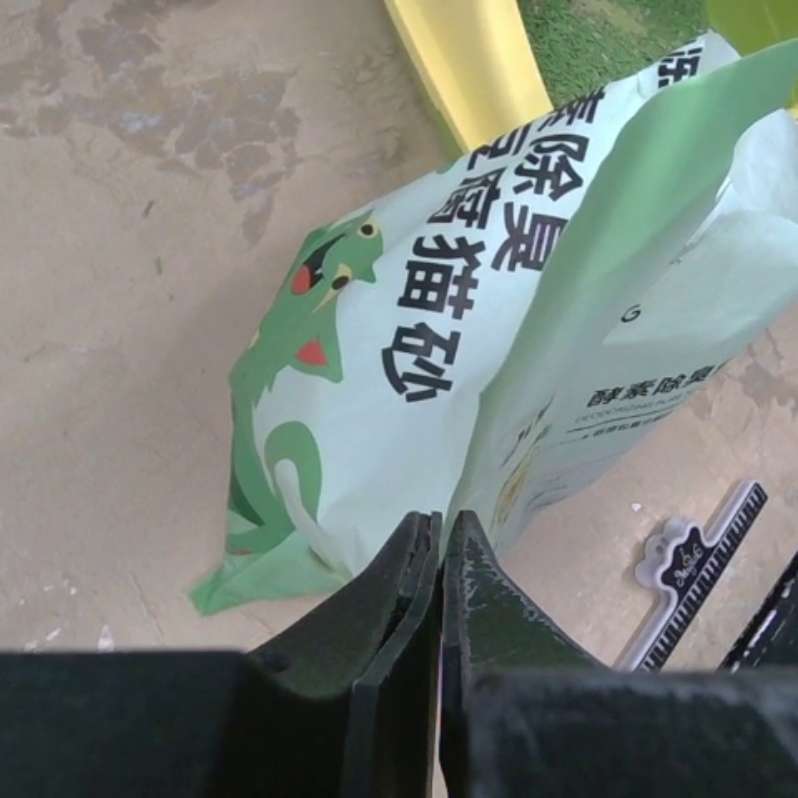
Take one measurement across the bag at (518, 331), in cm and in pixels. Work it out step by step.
Actual size ~ 14.0 cm
Endpoints: (437, 172), (594, 477)
Apparent size = sqrt((594 - 437)**2 + (477 - 172)**2) = 343 px
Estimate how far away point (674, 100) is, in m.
0.124
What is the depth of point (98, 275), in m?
0.381
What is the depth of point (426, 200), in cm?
26.0
